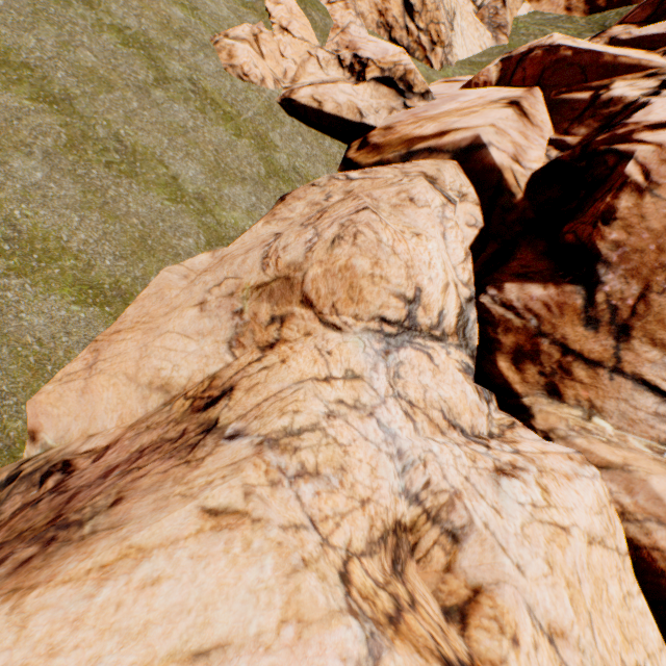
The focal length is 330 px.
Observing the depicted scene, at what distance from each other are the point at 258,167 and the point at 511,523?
974 centimetres

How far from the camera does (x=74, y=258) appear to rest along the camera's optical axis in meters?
6.62

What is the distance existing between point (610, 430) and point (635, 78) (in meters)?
10.1

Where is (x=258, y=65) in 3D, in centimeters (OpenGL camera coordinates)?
(-229, 826, -1027)

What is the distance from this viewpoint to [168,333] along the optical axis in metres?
6.14

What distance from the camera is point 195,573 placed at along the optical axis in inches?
88.4

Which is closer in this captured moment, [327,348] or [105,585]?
[105,585]

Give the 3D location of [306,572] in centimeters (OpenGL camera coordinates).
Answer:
(-18, -165, -230)

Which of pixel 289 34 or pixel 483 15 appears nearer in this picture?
pixel 289 34

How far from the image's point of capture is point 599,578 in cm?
415

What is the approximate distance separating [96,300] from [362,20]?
15.8m

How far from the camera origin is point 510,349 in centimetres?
648

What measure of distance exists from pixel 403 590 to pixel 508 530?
179cm

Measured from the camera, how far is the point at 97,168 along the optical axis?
24.1 ft

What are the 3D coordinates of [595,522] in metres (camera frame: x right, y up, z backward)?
(3.63, -2.62, -4.60)

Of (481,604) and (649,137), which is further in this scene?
(649,137)

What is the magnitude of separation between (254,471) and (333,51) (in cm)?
1488

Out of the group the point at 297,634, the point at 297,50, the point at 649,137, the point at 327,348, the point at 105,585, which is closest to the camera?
the point at 297,634

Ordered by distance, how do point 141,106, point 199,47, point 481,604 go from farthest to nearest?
point 199,47 > point 141,106 > point 481,604

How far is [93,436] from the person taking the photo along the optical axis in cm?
548

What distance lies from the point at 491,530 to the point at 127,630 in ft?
12.1

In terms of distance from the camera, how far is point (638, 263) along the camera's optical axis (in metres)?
5.73

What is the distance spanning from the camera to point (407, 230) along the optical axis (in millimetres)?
6641
